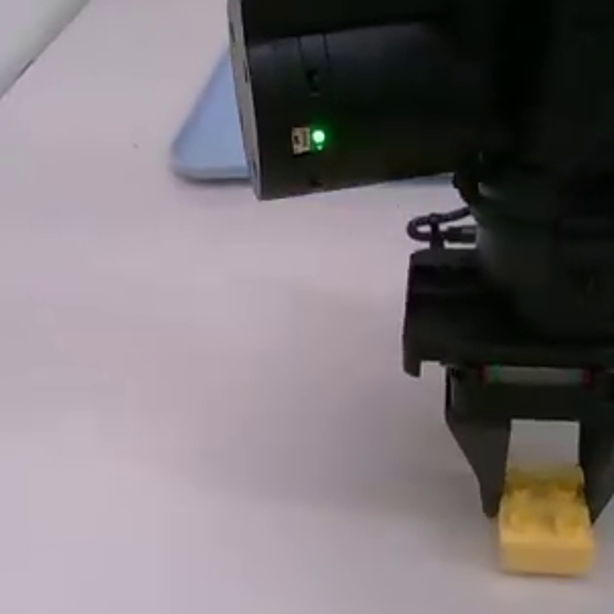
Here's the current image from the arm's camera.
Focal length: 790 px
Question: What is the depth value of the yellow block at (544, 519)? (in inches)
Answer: 11.6

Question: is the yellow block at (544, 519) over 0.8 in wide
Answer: Yes

